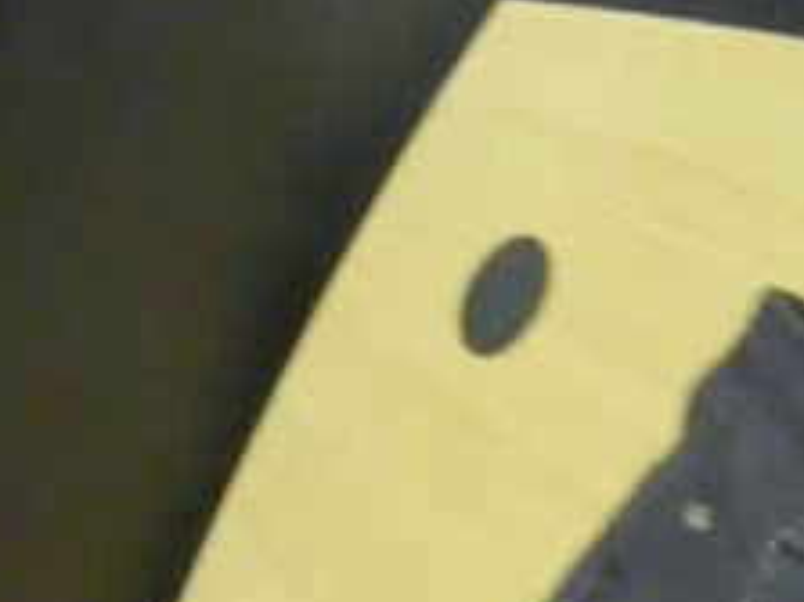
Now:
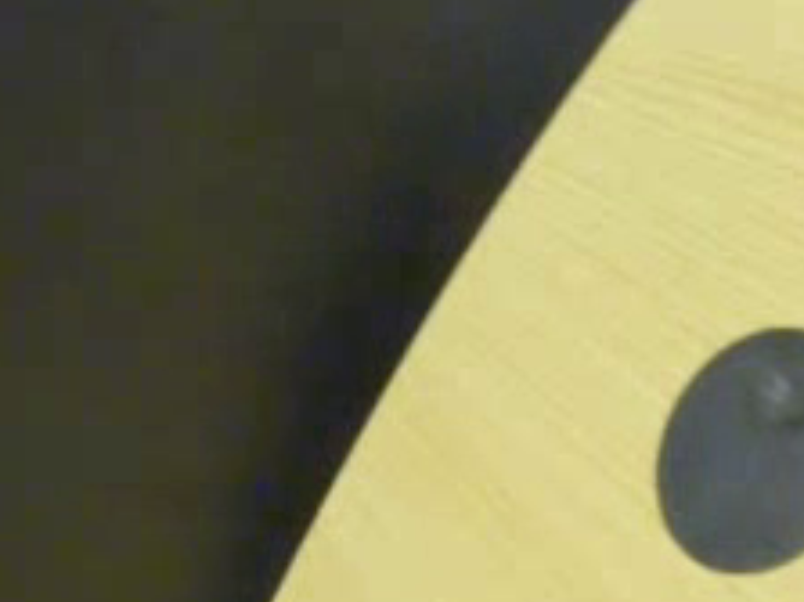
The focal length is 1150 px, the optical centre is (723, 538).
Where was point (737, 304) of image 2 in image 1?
[498, 232]
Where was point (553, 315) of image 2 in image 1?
[408, 254]
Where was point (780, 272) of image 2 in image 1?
[519, 212]
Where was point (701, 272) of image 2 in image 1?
[482, 218]
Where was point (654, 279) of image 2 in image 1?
[459, 226]
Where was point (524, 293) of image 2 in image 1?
[393, 245]
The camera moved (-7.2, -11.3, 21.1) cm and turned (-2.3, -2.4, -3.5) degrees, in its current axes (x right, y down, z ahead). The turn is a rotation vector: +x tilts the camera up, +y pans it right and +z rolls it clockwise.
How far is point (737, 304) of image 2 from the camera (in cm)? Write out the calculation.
Match in image 1: (498, 232)
Lens distortion: too large to triangulate
Depth ≈ 26.8 cm
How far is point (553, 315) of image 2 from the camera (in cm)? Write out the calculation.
Match in image 1: (408, 254)
Lens distortion: too large to triangulate
Depth ≈ 30.9 cm
